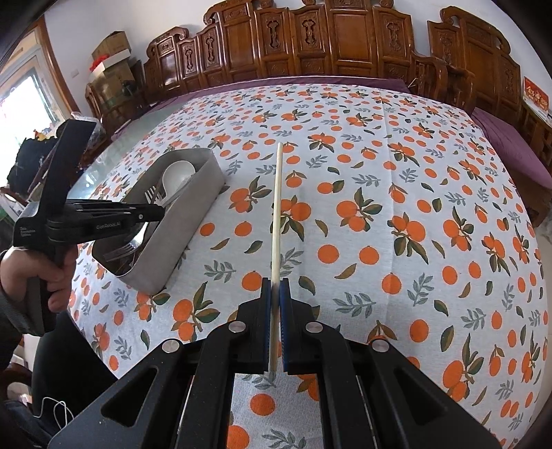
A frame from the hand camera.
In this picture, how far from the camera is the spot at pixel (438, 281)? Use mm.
Around 163 millimeters.
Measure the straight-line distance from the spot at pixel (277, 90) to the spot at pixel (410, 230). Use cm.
My estimate is 56.5 centimeters.
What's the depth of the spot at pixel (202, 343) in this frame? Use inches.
Depth: 2.7 inches.
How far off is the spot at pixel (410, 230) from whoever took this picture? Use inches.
The spot at pixel (410, 230) sits about 8.0 inches away.
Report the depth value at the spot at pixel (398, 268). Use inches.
Close to 7.2 inches.
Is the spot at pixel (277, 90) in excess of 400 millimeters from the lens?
Yes.
